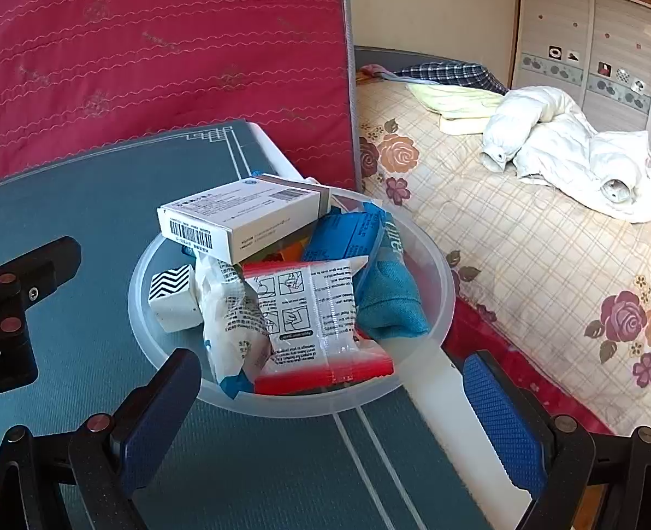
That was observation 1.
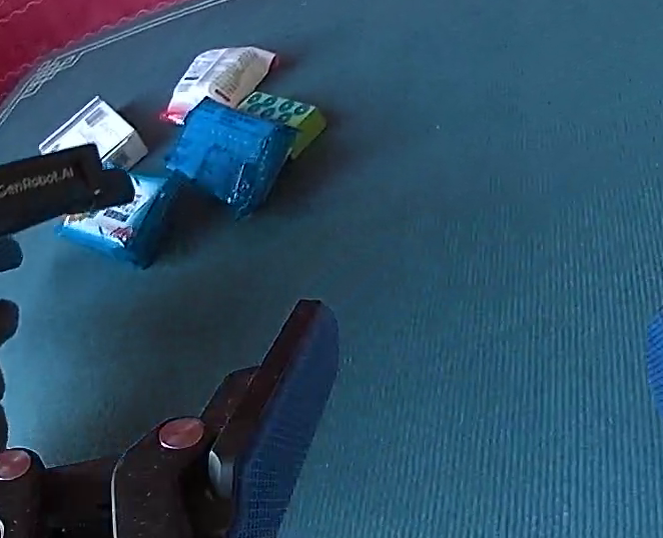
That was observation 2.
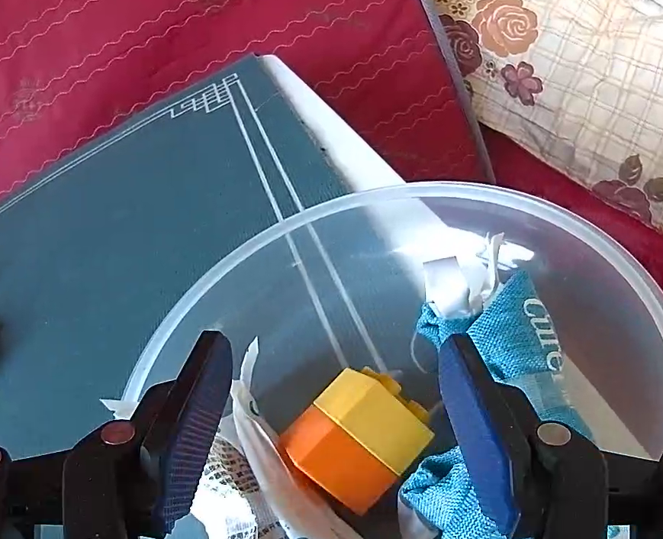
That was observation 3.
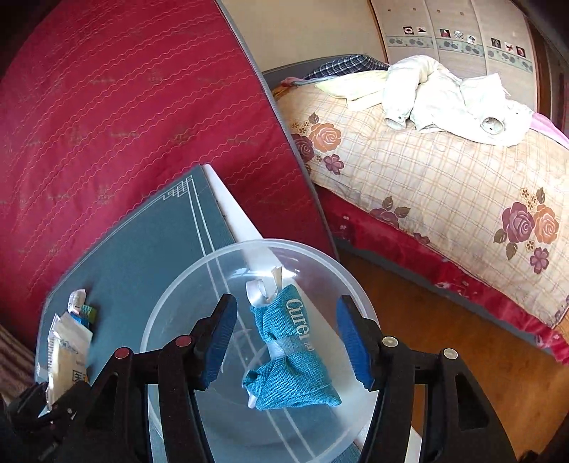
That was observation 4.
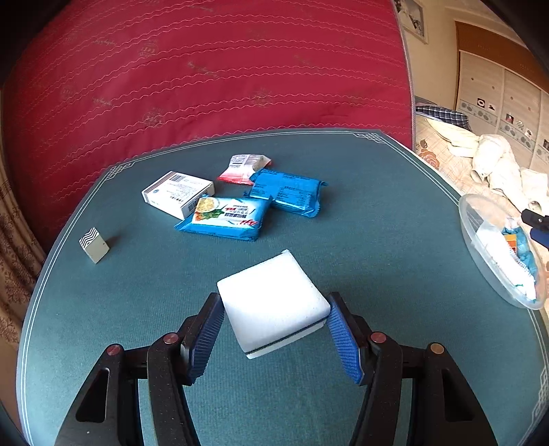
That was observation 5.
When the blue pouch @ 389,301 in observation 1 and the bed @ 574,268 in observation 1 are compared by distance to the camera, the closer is the blue pouch.
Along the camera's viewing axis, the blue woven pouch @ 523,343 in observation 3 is 0.142 metres out.
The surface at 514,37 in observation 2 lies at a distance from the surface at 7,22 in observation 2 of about 0.741 metres.
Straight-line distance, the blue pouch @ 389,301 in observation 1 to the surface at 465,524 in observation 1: 0.144 metres.
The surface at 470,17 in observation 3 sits 0.757 metres from the camera.
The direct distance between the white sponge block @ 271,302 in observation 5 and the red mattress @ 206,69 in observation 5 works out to 0.636 metres.
